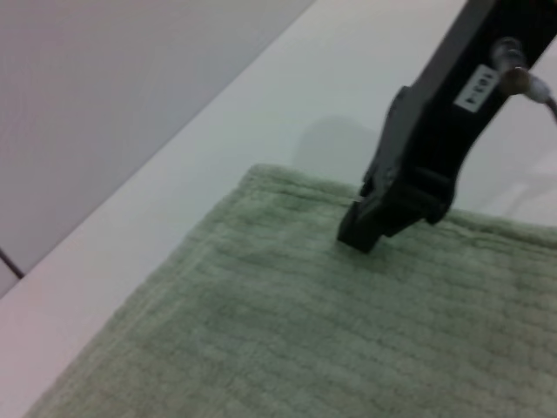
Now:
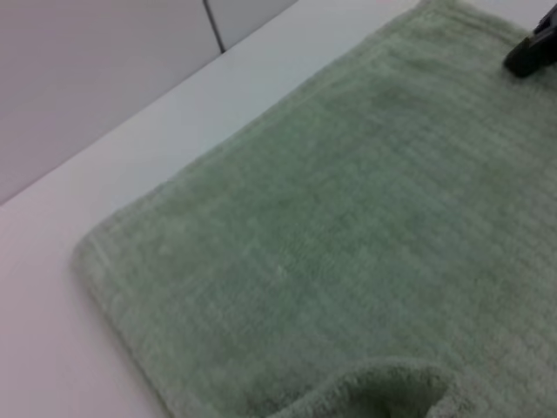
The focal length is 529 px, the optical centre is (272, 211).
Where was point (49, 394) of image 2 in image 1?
out of view
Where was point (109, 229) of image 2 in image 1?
out of view
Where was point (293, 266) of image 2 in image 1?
out of view
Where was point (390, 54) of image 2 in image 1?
[218, 252]
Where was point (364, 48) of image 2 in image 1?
[185, 250]
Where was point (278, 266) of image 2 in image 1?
out of view
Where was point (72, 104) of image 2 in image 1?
out of view
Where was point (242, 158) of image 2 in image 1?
out of view
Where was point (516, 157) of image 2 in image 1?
[408, 374]
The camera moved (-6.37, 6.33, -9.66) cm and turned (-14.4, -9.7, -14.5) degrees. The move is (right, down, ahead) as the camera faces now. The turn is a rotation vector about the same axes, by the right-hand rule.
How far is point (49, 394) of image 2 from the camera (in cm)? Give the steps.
Same point in image 1: out of view, so can't triangulate
Depth by eye ≈ 30.7 cm
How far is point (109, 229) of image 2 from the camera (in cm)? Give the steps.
Same point in image 1: out of view, so can't triangulate
Depth by eye ≈ 36.3 cm
